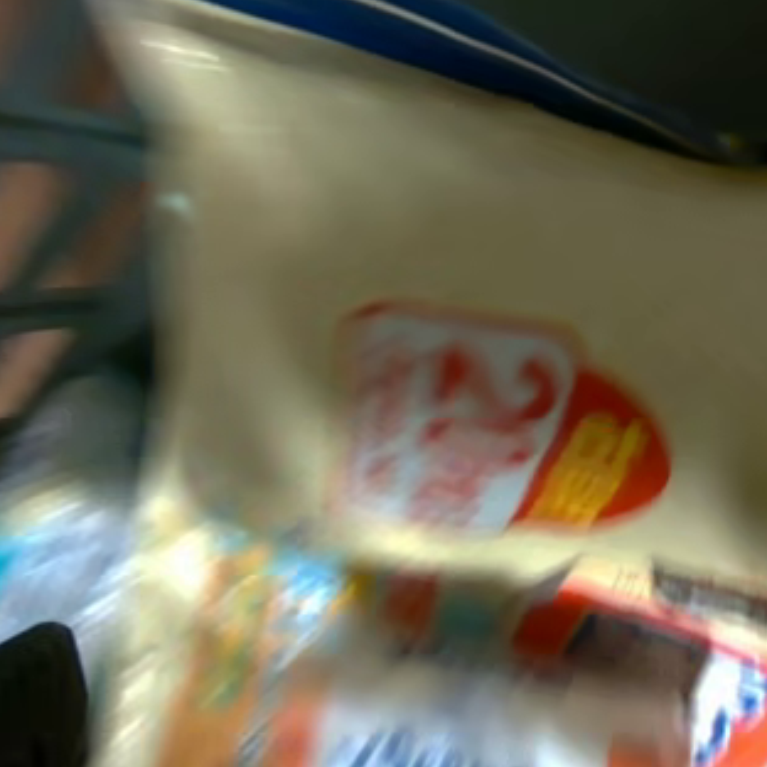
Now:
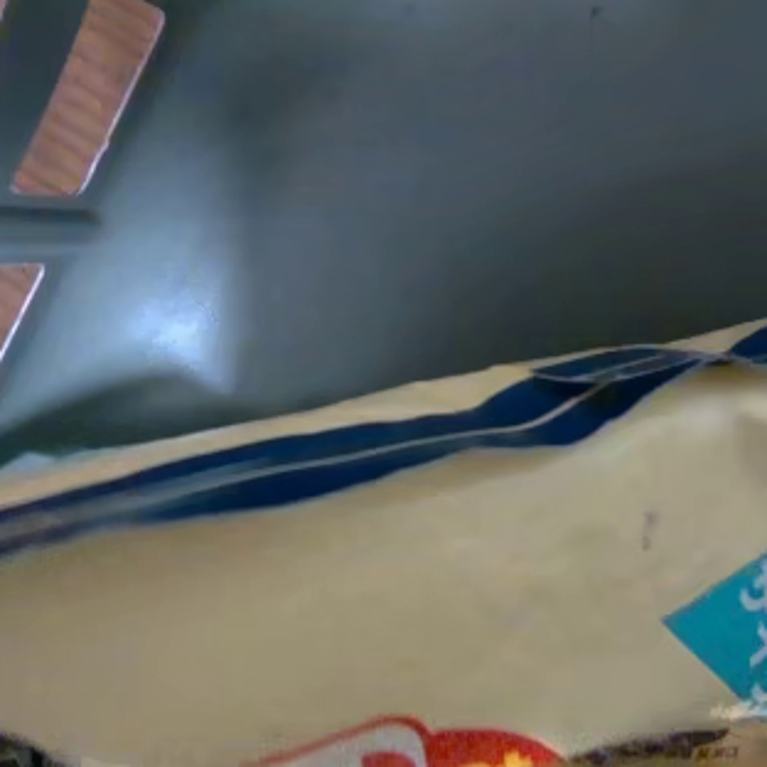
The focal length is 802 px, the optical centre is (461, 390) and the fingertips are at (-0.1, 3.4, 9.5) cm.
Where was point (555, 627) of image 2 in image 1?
[710, 335]
